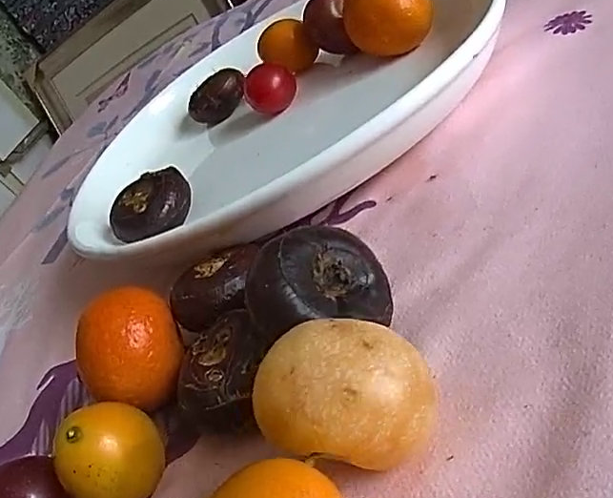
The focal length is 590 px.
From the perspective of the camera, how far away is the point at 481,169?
0.20m

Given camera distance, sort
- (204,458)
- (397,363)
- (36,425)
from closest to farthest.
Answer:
(397,363), (204,458), (36,425)

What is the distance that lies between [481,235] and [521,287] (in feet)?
0.09

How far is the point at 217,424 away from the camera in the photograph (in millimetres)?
164

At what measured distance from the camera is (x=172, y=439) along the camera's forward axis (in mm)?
186

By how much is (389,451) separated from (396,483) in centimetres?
1.9

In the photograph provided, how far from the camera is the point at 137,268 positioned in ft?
0.96

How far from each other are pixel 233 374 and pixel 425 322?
2.25 inches

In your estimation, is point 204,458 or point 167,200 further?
point 167,200

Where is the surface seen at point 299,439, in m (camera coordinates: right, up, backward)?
(-0.001, -0.039, -0.116)

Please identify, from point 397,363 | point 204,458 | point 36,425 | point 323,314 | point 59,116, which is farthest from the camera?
point 59,116

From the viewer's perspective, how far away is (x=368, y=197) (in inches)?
8.92

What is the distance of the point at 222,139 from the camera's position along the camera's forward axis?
0.34 meters

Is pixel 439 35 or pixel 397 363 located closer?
pixel 397 363

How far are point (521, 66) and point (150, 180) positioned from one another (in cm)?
18.0

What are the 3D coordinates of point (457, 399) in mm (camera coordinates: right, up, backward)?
(38, -36, -140)

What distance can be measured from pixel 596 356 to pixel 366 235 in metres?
0.10

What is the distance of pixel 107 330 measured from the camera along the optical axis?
18.5 cm

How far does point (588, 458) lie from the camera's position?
0.356 feet

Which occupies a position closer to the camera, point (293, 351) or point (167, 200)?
point (293, 351)

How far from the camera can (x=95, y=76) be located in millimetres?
1399

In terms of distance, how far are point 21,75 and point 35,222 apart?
126.9 cm

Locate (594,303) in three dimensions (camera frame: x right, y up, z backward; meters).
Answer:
(0.073, -0.010, -0.137)
